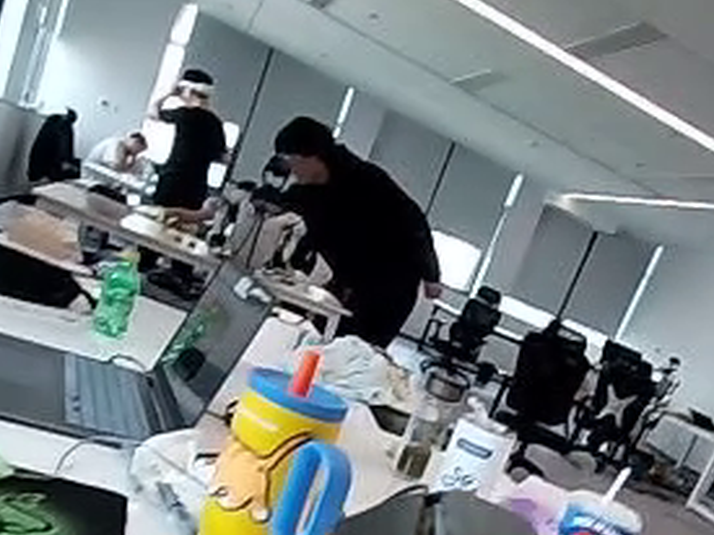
Farther one, the surface at <53, 281> or the surface at <128, 362>?
=> It would be the surface at <53, 281>.
Could you tell me how far apart the surface at <128, 362> and the surface at <53, 281> really are? Answer in m.
=> They're about 0.4 metres apart.
Along the viewing direction, how far away is the surface at <35, 341>? Answer in m.
=> I'd estimate 1.2 metres.
Find the distance between the surface at <473, 471> and the camera. Answer in m.
=> It's roughly 1.0 metres from the lens.
Give an estimate of the distance between the surface at <473, 471> and the surface at <73, 292>. Answer in m.
=> Around 0.9 metres, point to point.
Along the viewing direction, how far away is the surface at <180, 489>? Answer in m.
=> Depth: 0.8 metres.
